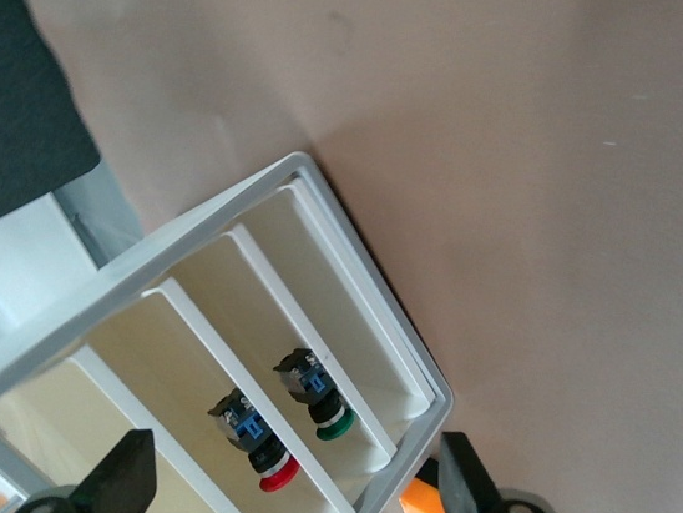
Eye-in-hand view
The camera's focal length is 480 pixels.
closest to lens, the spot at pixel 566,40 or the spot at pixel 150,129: spot at pixel 566,40
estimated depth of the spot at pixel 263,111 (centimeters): 41
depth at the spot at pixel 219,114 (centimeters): 45
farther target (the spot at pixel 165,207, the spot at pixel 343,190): spot at pixel 165,207
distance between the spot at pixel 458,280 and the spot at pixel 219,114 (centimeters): 27
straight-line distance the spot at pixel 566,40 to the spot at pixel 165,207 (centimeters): 56
